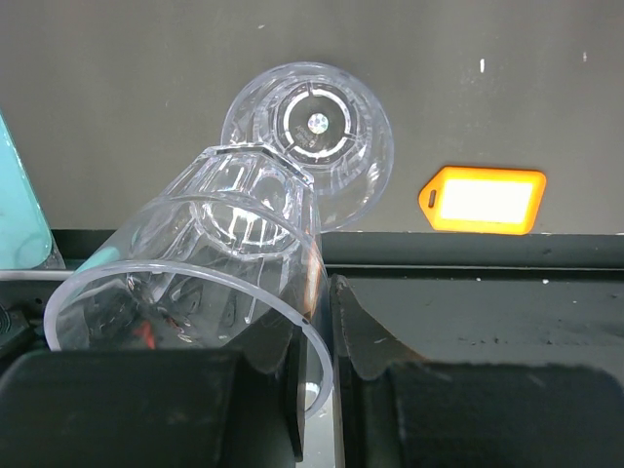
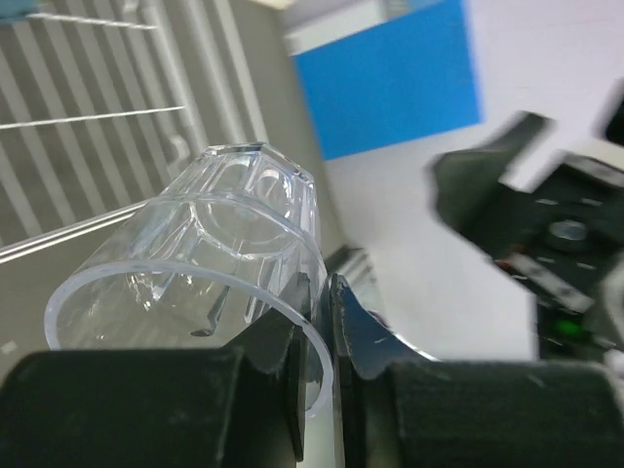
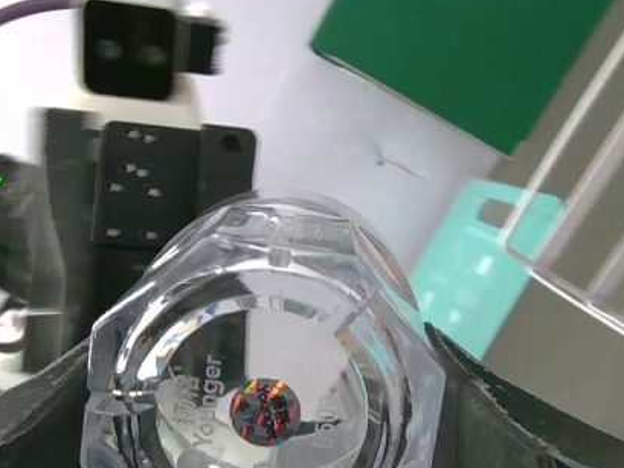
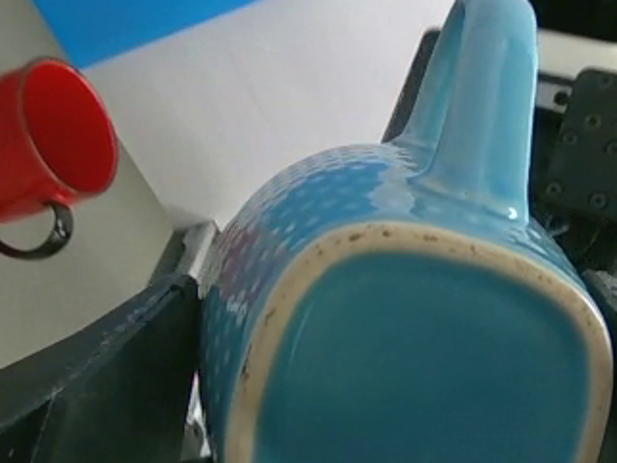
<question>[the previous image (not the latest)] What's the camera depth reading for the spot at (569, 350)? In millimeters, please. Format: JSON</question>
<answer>{"result_mm": 498}</answer>
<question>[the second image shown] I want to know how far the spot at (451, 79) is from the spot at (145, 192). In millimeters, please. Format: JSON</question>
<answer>{"result_mm": 496}</answer>
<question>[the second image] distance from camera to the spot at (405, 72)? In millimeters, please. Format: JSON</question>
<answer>{"result_mm": 634}</answer>
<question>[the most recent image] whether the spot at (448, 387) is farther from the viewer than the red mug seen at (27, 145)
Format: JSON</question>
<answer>{"result": false}</answer>
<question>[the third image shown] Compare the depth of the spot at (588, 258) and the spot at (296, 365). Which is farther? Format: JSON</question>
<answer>{"result": "spot at (588, 258)"}</answer>
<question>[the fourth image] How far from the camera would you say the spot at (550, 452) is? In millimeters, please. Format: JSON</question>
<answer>{"result_mm": 98}</answer>
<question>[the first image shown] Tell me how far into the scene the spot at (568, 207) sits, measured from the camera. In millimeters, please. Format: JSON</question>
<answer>{"result_mm": 278}</answer>
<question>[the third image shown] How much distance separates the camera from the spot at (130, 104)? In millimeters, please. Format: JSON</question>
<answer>{"result_mm": 248}</answer>
